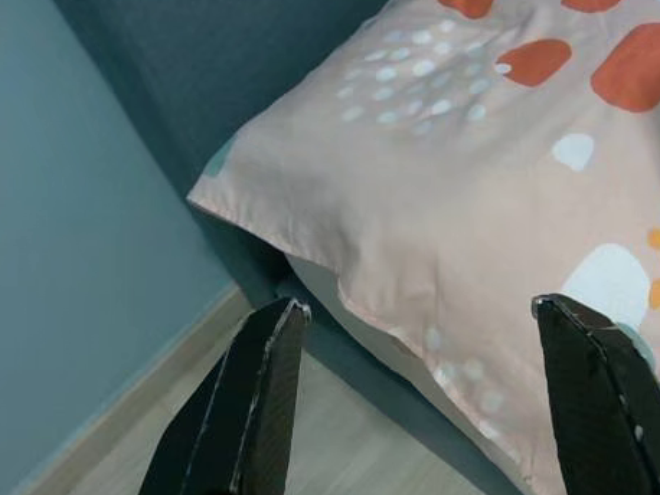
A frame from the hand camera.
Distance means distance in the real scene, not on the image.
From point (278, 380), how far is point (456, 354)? 0.266 metres
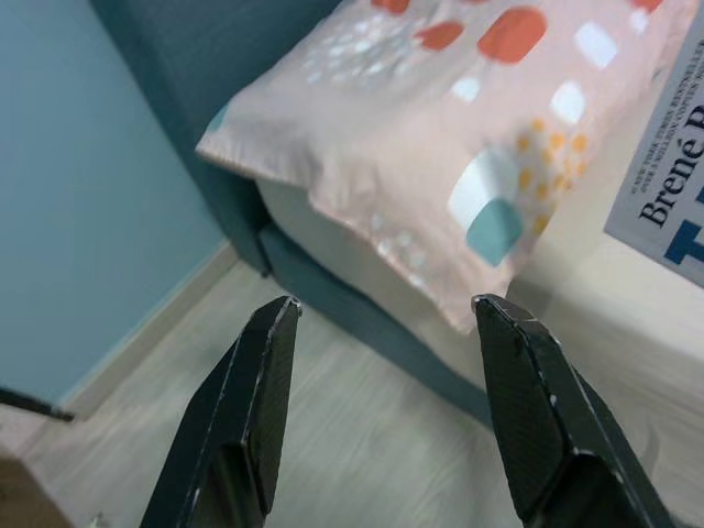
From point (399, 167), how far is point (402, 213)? 0.038 metres
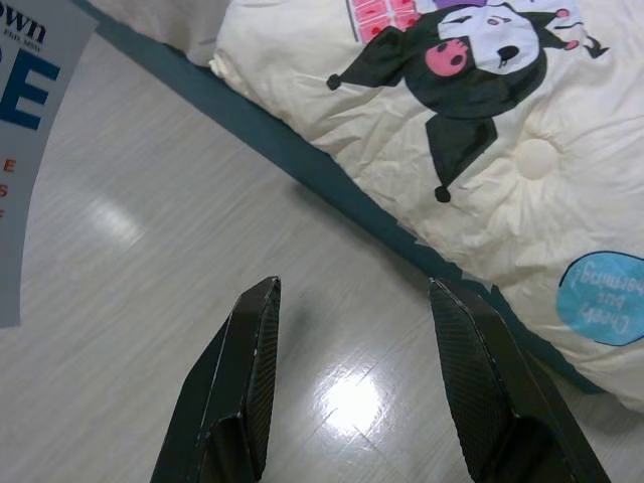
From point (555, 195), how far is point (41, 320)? 0.974 metres
